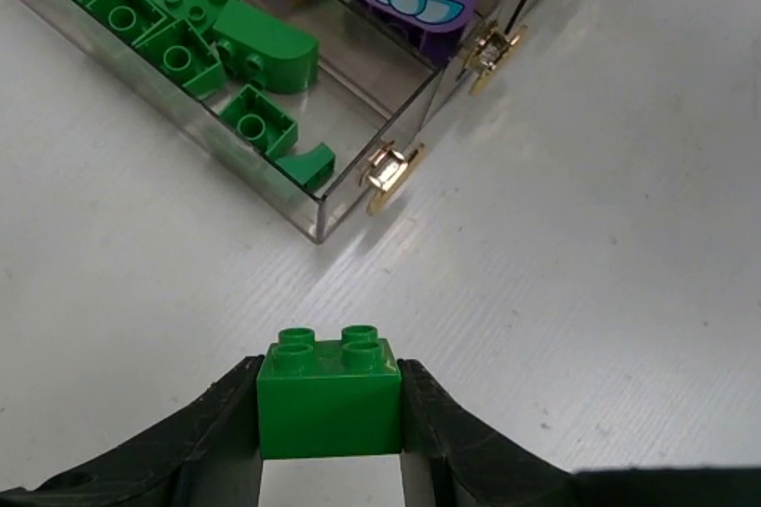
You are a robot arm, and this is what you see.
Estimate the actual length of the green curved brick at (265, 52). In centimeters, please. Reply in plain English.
Measured end to end, the green curved brick at (265, 52) is approximately 5.4 centimetres.

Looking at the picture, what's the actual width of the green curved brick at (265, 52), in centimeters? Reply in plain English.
The span of the green curved brick at (265, 52) from edge to edge is 3.2 centimetres.

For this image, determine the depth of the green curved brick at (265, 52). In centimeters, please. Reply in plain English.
The photo places the green curved brick at (265, 52) at a depth of 27.1 centimetres.

